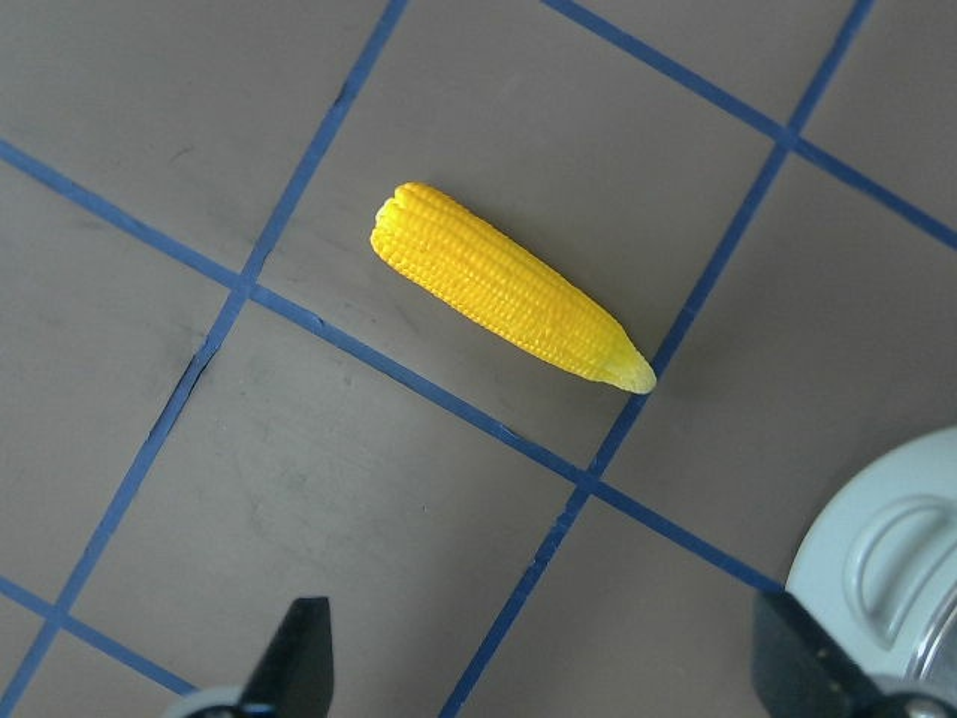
Edge to edge, the corn spans 0.047m.
Seen from the camera, the corn lies at a depth of 0.368m.
In the real world, the longest dimension of the corn is about 0.181m.
